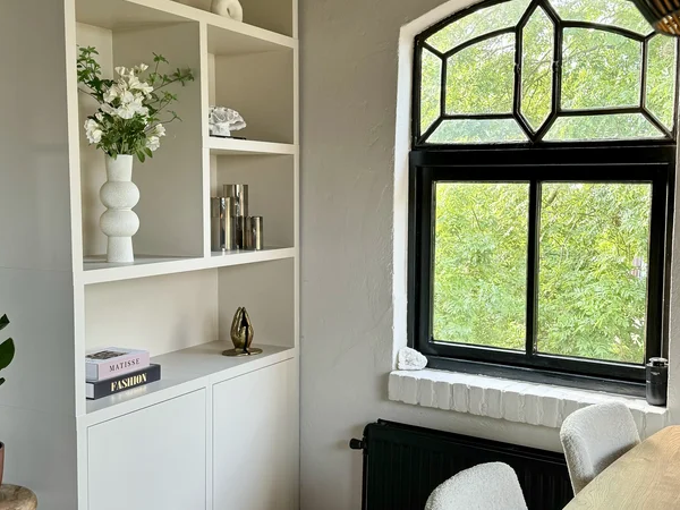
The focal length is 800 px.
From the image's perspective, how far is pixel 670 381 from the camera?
2.53 m

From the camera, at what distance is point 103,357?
2538 millimetres

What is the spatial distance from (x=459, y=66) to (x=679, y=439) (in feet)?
5.06

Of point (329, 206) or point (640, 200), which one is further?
point (329, 206)

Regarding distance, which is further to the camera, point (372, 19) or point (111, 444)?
point (372, 19)

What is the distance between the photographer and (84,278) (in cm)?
231

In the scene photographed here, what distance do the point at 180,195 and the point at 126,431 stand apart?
83cm

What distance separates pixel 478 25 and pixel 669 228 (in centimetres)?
100

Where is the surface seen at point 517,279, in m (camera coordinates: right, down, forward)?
(0.65, 0.09, 2.92)

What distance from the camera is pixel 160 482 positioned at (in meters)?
2.61

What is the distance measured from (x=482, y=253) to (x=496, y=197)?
214 mm

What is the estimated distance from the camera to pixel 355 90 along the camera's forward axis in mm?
3103

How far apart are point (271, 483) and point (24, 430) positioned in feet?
3.52

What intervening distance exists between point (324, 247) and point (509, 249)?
738 mm

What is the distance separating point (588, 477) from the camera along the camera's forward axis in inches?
77.0

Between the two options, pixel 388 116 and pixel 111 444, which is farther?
pixel 388 116

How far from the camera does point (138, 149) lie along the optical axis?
8.32 ft

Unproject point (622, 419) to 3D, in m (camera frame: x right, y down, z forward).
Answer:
(0.78, 0.46, 2.21)

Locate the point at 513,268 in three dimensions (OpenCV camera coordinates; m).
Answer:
(0.64, 0.05, 2.93)

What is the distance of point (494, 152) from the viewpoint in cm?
291

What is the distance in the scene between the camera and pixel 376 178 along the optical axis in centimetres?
306
